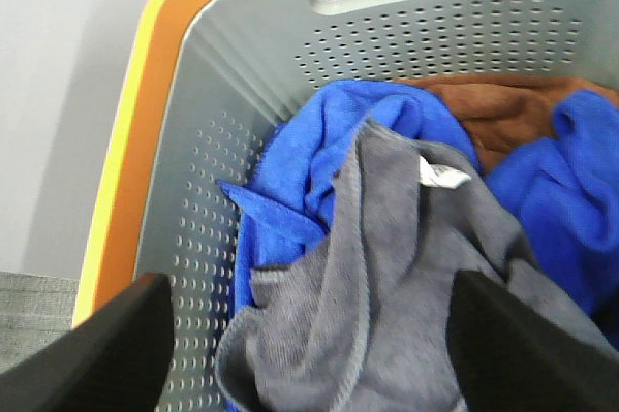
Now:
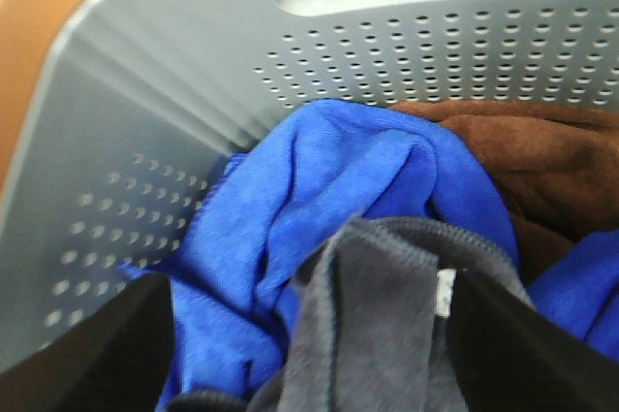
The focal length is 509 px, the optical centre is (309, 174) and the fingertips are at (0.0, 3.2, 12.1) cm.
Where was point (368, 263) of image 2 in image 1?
[377, 147]
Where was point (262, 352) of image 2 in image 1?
[313, 236]
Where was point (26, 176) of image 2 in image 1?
[171, 112]
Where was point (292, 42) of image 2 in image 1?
[320, 35]
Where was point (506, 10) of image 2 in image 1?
[452, 4]
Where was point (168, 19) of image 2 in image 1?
[245, 20]
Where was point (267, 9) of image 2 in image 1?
[304, 12]
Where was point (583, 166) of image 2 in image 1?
[521, 112]
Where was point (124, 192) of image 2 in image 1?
[218, 135]
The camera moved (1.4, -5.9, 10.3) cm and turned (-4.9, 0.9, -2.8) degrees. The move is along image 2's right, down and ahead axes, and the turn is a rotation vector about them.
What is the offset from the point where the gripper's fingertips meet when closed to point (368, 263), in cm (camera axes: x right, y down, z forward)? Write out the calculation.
Match in image 1: (377, 147)
Lens distortion: small
With the camera's turn undone = (377, 147) rotated by (4.9, -0.9, 2.8) degrees = (372, 106)
Parallax in y = 106 - 263 = -157 px
Pixels from centre = 106 - 174 = -68 px
Depth = (focal length * move down - pixels from centre * move ahead) / parallax = (509 * (-5.9) - (-68) * 10.3) / (-157) = (-3003.1 - (-700.4)) / (-157) = -2302.7 / (-157) = 14.7 cm
Right of the camera = (x - centre x) * depth / focal length = (368 - 309) * 14.7 / 509 = 1.7 cm
Down from the camera = (y - centre y) * depth / focal length = (263 - 174) * 14.7 / 509 = 2.6 cm
From the fingertips = (right, down, depth) - fingertips = (1.7, 2.6, 14.7) - (0.0, 3.2, 12.1) = (1.7, -0.6, 2.6) cm
Between the fingers? no
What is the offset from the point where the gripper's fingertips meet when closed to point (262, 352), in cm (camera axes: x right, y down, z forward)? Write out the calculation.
Match in image 1: (313, 236)
Lens distortion: small
With the camera's turn undone = (313, 236) rotated by (4.9, -0.9, 2.8) degrees = (303, 192)
Parallax in y = 192 - 352 = -160 px
Pixels from centre = 192 - 174 = 18 px
Depth = (focal length * move down - pixels from centre * move ahead) / parallax = (509 * (-5.9) - 18 * 10.3) / (-160) = (-3003.1 - 185.4) / (-160) = -3188.5 / (-160) = 19.9 cm
Right of the camera = (x - centre x) * depth / focal length = (262 - 309) * 19.9 / 509 = -1.8 cm
Down from the camera = (y - centre y) * depth / focal length = (352 - 174) * 19.9 / 509 = 7.0 cm
From the fingertips = (right, down, depth) - fingertips = (-1.8, 7.0, 19.9) - (0.0, 3.2, 12.1) = (-1.8, 3.8, 7.8) cm
Between the fingers? no
